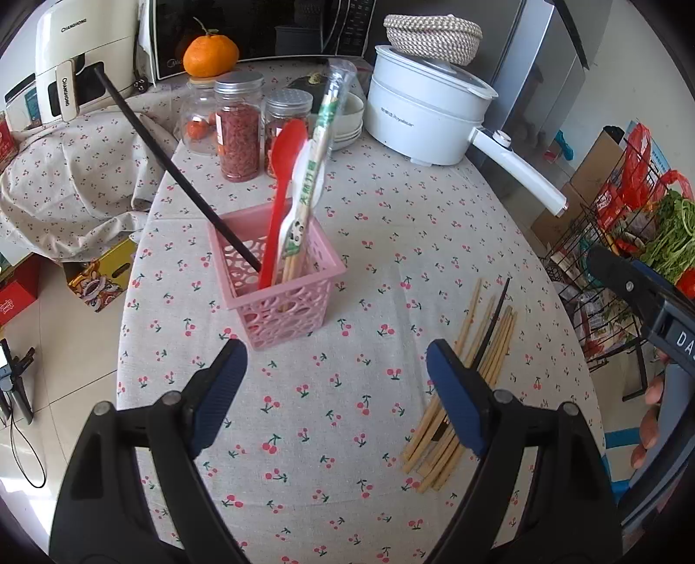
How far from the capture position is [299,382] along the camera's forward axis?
216mm

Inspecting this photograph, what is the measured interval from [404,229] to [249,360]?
0.248m

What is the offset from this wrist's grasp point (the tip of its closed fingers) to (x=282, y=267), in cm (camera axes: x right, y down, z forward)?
(-4.1, -3.9, 7.4)

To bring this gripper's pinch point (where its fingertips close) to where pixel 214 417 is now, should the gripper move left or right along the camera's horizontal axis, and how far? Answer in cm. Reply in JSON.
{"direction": "left", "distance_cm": 4.0}

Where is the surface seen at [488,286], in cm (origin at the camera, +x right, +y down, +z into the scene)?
(20.3, 1.8, 31.3)

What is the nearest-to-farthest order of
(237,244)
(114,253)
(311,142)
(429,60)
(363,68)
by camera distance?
1. (311,142)
2. (237,244)
3. (429,60)
4. (114,253)
5. (363,68)

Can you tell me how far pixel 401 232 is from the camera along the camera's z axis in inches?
13.32

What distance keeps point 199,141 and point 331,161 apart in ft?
0.741

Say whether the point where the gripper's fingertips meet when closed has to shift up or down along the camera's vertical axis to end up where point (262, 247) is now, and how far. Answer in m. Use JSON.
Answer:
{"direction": "up", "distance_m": 0.056}

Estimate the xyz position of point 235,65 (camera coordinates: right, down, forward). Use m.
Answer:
(-0.151, -0.312, 0.291)

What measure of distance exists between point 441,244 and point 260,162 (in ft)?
0.927

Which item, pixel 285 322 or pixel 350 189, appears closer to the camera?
pixel 285 322

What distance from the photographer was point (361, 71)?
1.871ft

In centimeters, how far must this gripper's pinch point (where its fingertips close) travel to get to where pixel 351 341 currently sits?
12.1

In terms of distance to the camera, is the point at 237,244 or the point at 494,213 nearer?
the point at 237,244

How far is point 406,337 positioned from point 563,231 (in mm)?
1067

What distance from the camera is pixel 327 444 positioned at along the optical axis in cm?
18.9

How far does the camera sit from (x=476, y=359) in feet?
0.816

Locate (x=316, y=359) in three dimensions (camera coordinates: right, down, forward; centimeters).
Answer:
(-1.7, 7.8, 23.1)

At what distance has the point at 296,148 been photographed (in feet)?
0.588

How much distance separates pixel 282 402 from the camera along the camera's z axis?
20.4cm

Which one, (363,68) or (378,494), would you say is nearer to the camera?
(378,494)

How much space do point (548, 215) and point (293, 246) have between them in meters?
1.177

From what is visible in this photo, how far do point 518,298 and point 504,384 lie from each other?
0.134m

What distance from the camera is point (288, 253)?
7.87 inches

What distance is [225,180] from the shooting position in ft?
1.107

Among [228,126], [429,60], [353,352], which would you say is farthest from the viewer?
[429,60]
